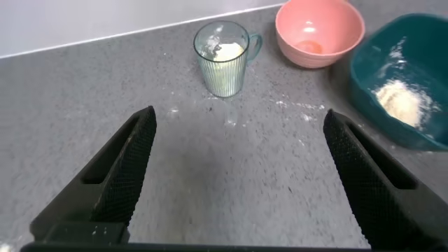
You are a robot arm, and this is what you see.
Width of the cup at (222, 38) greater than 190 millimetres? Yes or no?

No

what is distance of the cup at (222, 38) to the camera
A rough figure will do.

I'd estimate 15 inches.

